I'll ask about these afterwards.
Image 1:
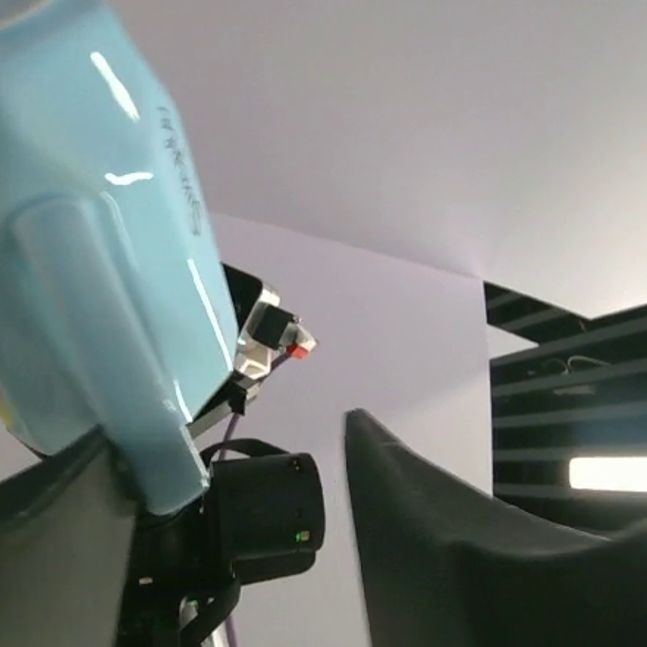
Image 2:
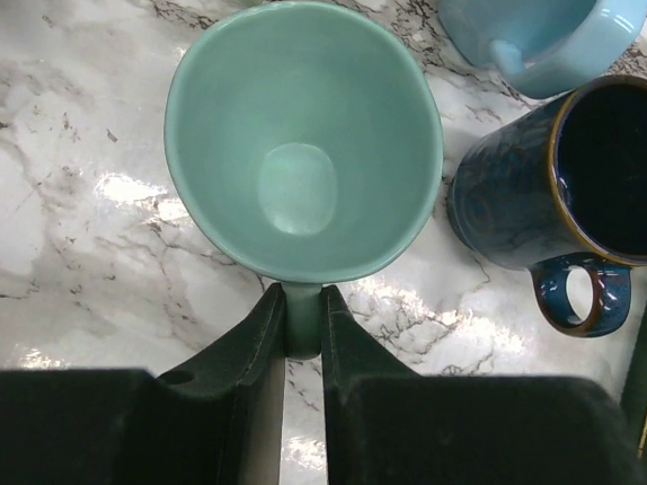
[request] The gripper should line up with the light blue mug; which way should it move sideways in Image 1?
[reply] Left.
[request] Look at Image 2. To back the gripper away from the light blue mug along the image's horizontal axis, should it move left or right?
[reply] Left.
